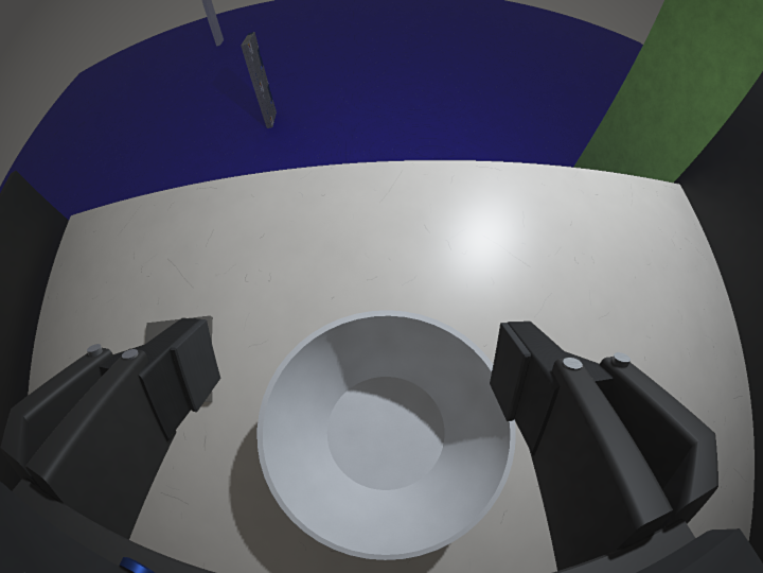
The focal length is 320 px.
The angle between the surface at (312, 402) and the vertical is 37 deg.
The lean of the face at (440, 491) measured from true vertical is 37 deg.
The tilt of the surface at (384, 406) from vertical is 90 deg.
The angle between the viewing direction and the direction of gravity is 23 deg.
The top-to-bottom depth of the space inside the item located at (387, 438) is 52 mm.
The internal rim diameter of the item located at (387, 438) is 162 mm.
